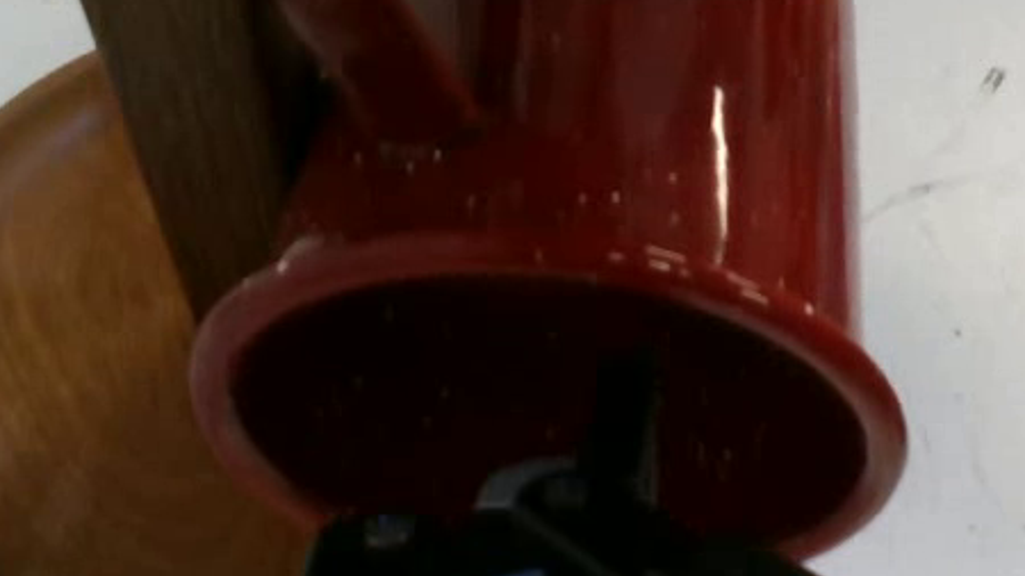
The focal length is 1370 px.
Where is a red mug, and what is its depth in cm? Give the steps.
Location: (561, 174)
Edge pixels: (287, 209), (856, 285)
Apparent size = √((856 − 287)² + (285 − 209)²) = 574 px
True size ≈ 7.7 cm
Distance = focal length × true size / apparent size = 1370 × 7.7 / 574 = 18.4 cm
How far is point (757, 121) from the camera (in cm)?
18.9
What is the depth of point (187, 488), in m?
0.261
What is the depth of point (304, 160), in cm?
20.7
